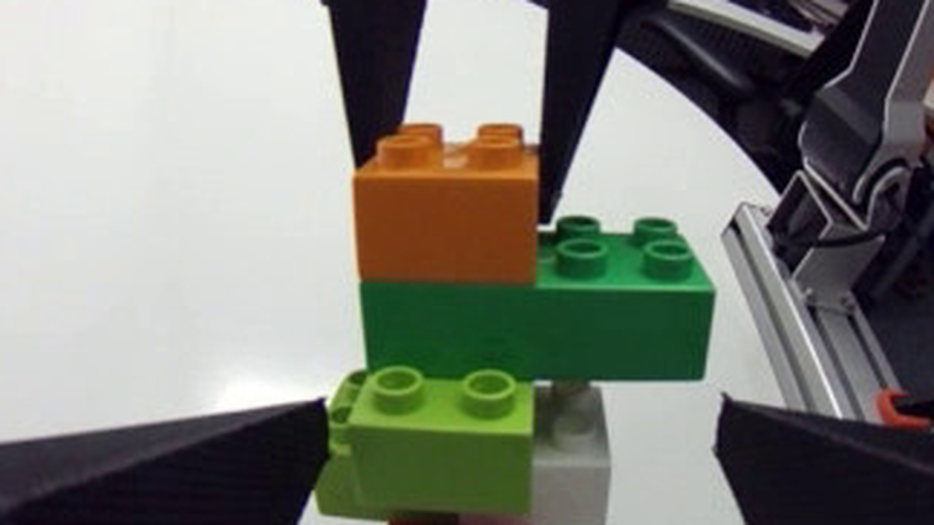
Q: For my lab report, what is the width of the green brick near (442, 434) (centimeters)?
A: The breadth of the green brick near (442, 434) is about 3.1 cm.
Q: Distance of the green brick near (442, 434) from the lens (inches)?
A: The distance from the camera to the green brick near (442, 434) is 4.1 in.
